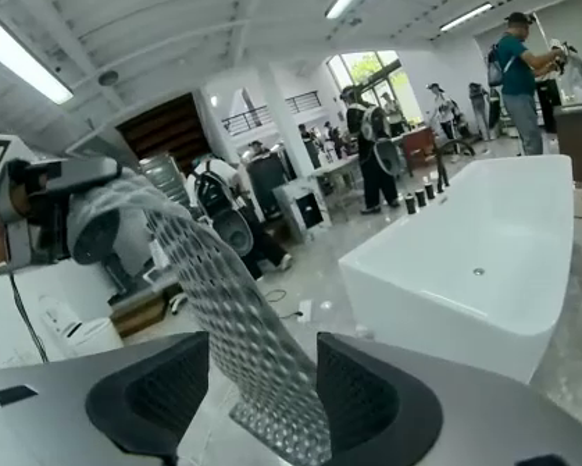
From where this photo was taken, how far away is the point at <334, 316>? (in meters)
1.416
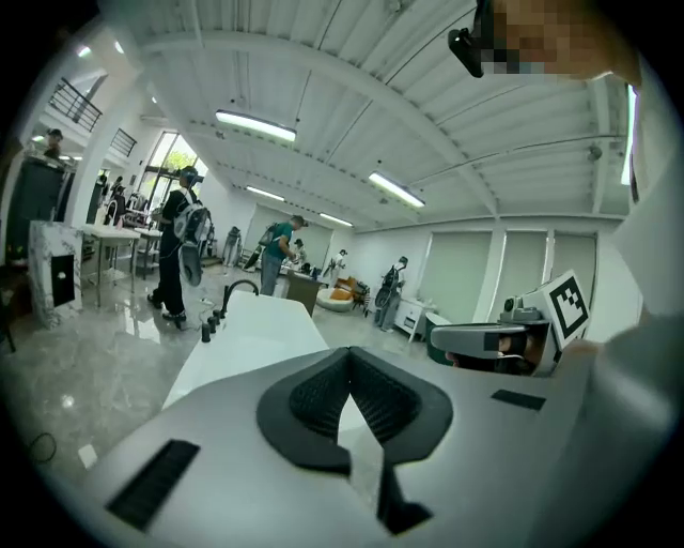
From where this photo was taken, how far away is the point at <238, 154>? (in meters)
2.875
